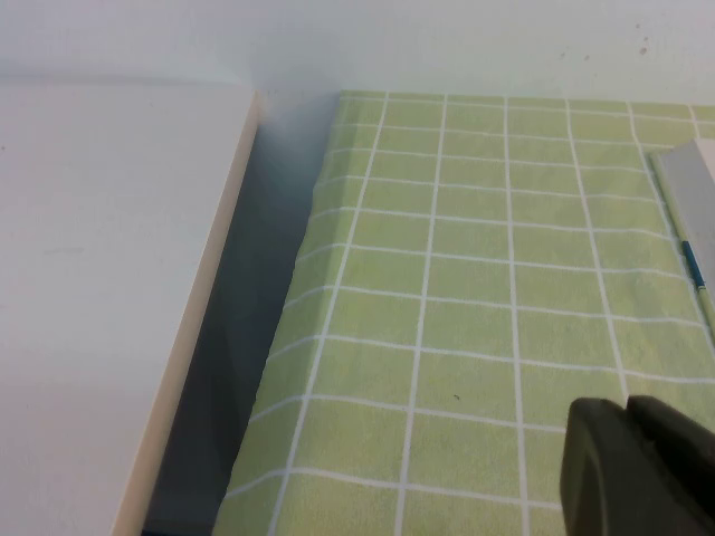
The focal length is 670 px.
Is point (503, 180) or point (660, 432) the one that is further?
point (503, 180)

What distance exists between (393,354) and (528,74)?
0.293 m

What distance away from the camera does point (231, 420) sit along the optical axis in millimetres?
768

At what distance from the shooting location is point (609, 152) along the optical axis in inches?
18.25

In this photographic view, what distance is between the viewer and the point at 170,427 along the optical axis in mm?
307

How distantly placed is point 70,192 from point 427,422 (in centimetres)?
27.6

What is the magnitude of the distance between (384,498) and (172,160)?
292 mm

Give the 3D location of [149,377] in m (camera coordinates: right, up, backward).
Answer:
(-0.094, -0.046, -0.314)

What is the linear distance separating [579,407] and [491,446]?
0.180 metres

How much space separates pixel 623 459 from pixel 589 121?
0.452 metres

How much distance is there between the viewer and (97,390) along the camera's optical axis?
1.010ft

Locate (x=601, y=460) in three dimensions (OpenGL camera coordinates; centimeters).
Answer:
(3.3, -2.4, -8.9)

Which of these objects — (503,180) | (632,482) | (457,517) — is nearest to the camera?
(632,482)

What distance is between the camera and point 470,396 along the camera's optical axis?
300mm

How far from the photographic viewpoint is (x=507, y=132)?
0.482 meters

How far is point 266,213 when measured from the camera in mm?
611

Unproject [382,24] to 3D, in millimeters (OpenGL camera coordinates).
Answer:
(22, 186, -495)

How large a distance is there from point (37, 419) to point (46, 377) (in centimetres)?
2.4

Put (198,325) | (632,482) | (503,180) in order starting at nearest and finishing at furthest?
(632,482) < (198,325) < (503,180)

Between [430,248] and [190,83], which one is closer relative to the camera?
[430,248]

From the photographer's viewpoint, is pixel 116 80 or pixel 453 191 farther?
pixel 116 80

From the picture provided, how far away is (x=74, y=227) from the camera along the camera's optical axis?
400 mm

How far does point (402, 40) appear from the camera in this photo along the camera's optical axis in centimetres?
50.1
